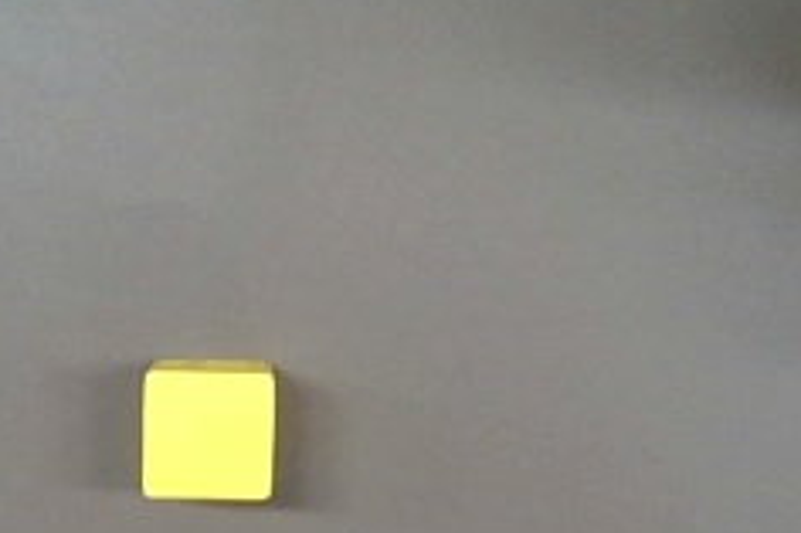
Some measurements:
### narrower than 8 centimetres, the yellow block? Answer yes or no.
yes

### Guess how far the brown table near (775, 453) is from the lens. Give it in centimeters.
about 53.9 centimetres

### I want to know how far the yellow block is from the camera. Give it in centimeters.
about 49.6 centimetres

